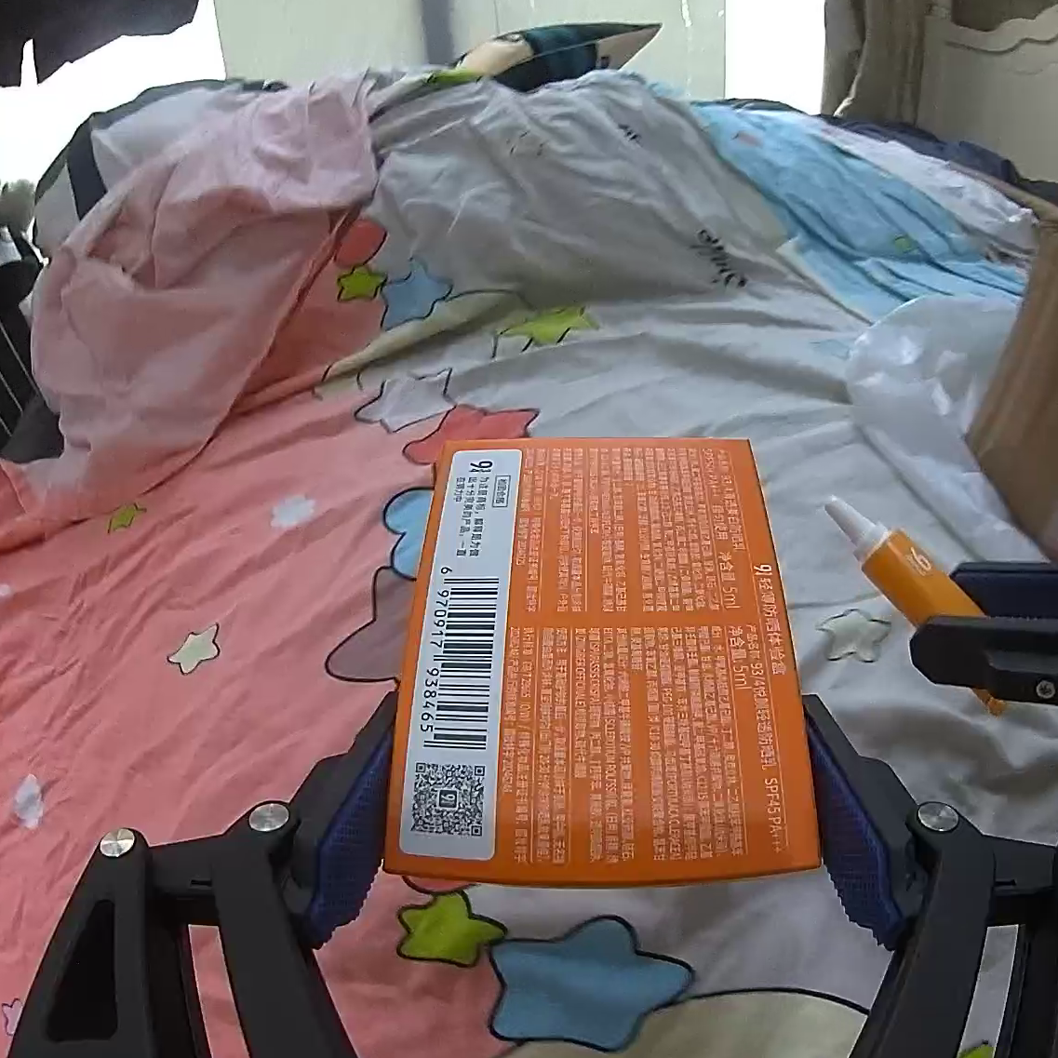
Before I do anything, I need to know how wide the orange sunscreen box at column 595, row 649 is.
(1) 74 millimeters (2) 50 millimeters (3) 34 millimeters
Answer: 1
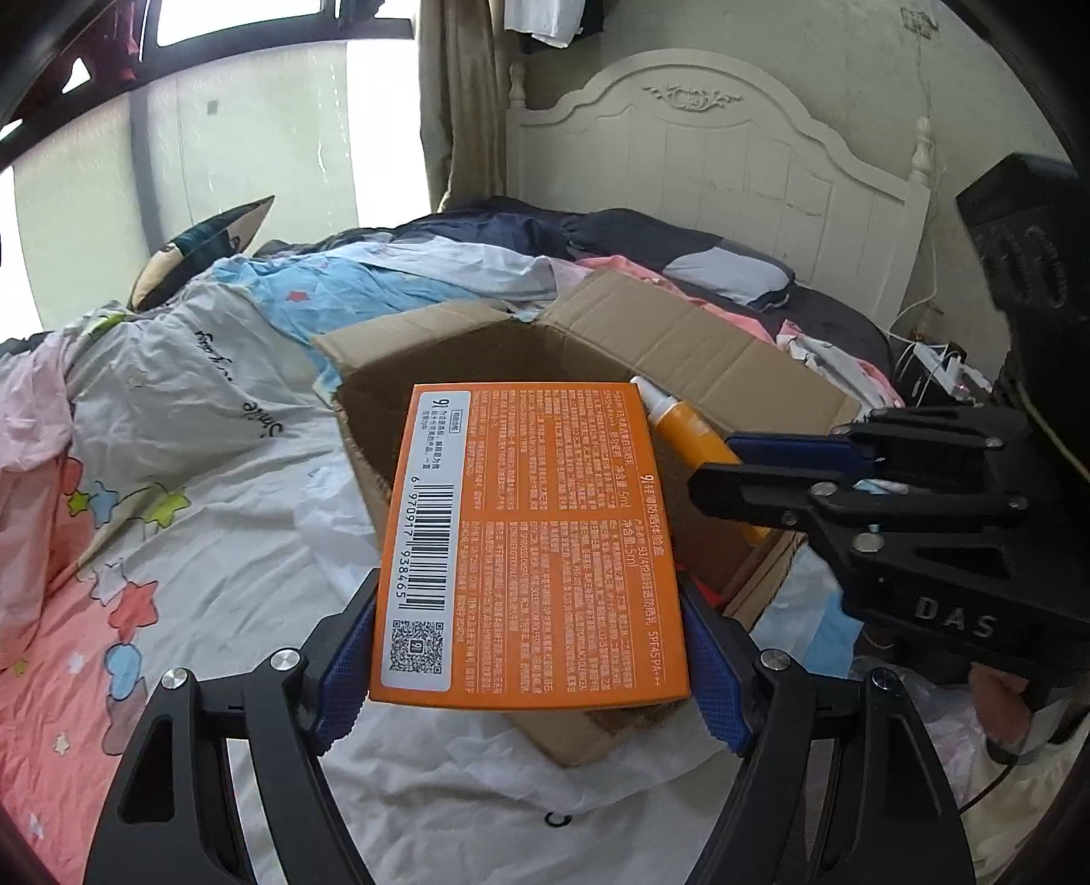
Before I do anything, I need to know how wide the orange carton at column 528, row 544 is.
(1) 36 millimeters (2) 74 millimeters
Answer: 2
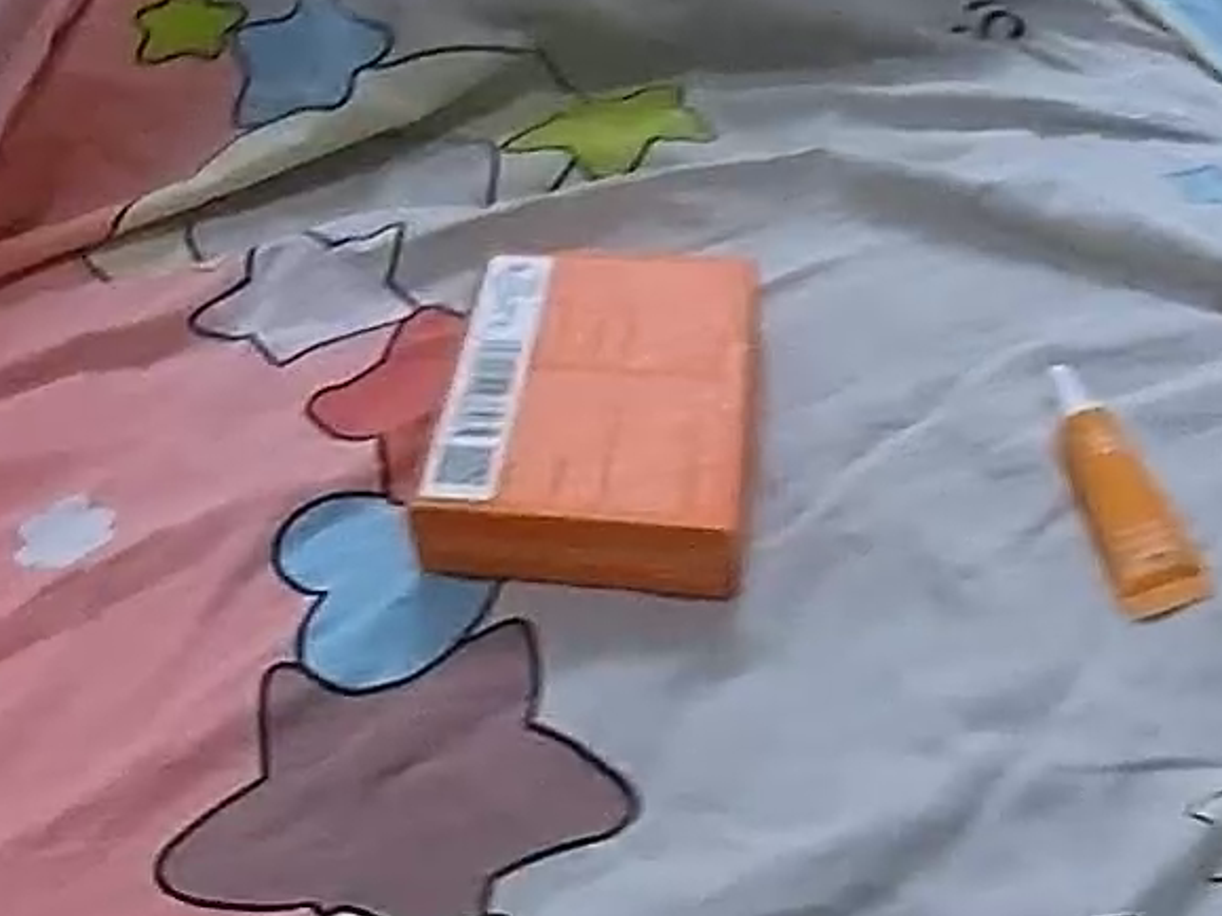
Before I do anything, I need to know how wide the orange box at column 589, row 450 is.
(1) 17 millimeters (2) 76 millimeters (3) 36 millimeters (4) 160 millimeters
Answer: 2
